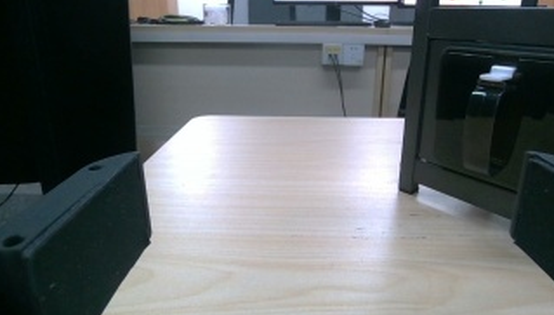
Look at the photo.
**Question:** What depth does the camera see the surface at (33, 107) at?
(A) 1.27 m (B) 1.82 m
**Answer:** A

**Question:** the surface at (264, 171) further from lens than the surface at (165, 65)
(A) Yes (B) No
**Answer:** B

**Question:** What distance is the surface at (443, 303) from the camera at?
(A) 0.08 m (B) 0.04 m (C) 0.15 m
**Answer:** C

**Question:** depth from camera for the surface at (138, 115)
(A) 2.81 m (B) 1.01 m (C) 4.67 m (D) 1.69 m
**Answer:** D

